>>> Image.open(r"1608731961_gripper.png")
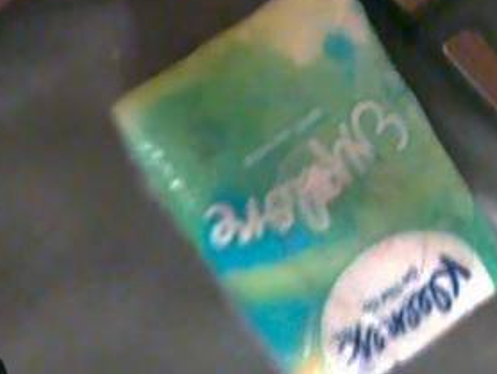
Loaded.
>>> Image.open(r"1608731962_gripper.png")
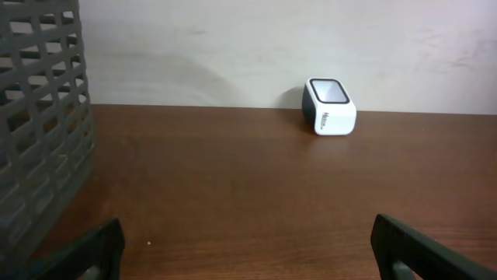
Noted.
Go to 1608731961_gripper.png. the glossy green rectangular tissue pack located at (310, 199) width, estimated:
1.9 inches
